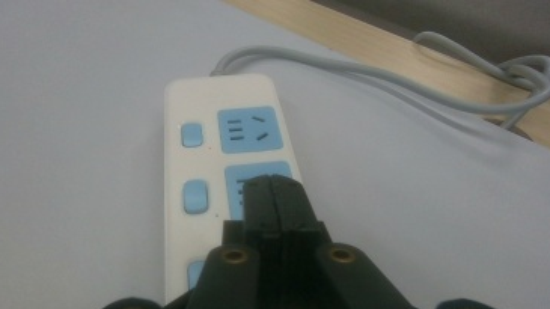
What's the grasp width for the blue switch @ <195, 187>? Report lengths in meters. approx. 0.012 meters
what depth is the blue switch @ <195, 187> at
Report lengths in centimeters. approx. 16.5 centimeters
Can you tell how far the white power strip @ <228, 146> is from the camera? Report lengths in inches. approx. 7.1 inches
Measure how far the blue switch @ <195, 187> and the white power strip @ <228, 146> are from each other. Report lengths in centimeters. approx. 3.2 centimeters
